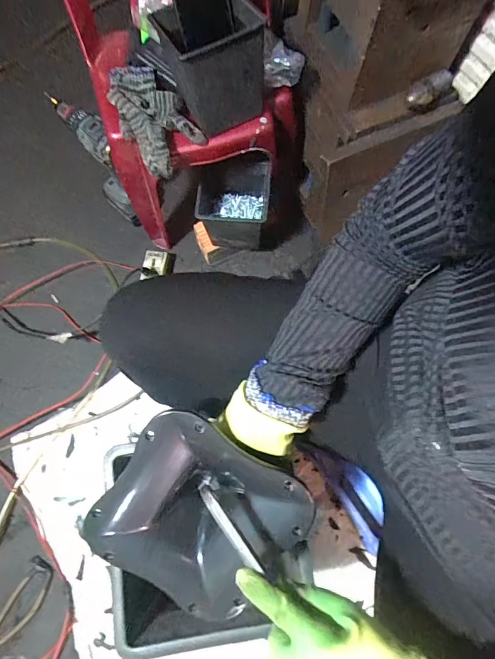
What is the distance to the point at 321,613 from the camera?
1.046 ft

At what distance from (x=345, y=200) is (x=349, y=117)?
123 millimetres

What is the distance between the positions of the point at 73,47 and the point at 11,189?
1.138 feet

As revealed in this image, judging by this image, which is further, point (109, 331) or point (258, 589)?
point (109, 331)

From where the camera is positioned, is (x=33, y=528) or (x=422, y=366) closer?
(x=422, y=366)

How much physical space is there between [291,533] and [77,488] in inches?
21.90

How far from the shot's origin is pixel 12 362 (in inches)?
32.43

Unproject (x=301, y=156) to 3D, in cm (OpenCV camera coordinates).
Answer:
(10.2, -32.9, 73.6)

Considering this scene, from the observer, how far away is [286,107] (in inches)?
24.76

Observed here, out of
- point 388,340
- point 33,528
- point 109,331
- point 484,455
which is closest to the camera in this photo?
point 484,455

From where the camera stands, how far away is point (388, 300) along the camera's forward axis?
37.2cm

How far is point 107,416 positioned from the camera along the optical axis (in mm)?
803

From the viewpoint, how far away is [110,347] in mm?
448

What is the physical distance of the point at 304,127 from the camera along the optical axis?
2.216ft

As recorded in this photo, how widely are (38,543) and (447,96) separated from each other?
3.421ft

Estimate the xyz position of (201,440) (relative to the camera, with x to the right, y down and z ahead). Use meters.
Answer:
(-0.044, 0.107, 0.371)

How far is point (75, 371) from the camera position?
0.822m

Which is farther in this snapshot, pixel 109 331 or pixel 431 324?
pixel 109 331

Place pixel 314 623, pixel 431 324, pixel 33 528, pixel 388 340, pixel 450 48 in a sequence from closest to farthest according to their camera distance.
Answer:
pixel 314 623 < pixel 431 324 < pixel 388 340 < pixel 450 48 < pixel 33 528

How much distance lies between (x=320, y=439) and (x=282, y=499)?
0.109 meters

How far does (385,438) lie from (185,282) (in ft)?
0.901

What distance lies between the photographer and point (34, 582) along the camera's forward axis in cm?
71.5

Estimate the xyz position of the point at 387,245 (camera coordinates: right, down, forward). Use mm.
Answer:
(121, -73, 335)
